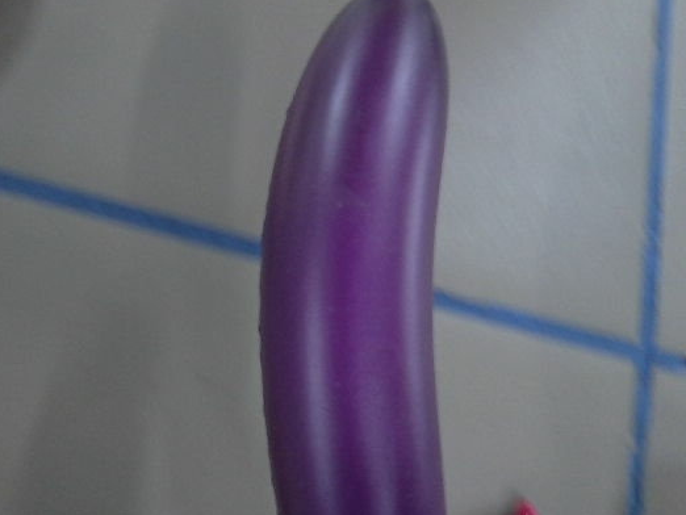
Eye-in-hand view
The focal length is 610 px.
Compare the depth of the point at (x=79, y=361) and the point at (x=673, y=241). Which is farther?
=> the point at (x=673, y=241)
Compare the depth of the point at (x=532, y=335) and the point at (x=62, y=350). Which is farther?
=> the point at (x=532, y=335)
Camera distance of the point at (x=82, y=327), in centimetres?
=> 27.2 cm
